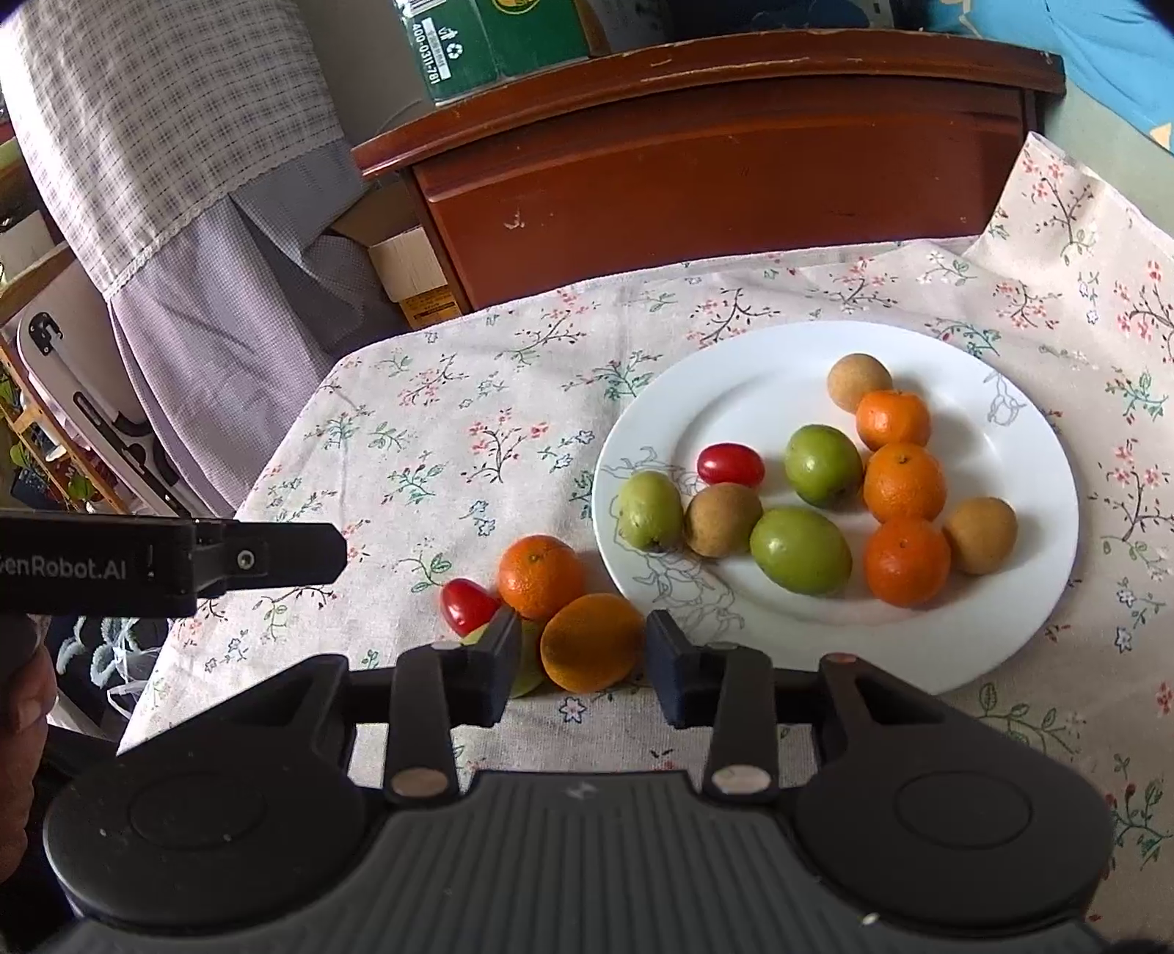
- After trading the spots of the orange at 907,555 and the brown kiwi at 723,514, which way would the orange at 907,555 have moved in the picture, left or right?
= left
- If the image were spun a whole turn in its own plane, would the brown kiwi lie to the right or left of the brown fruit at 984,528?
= left
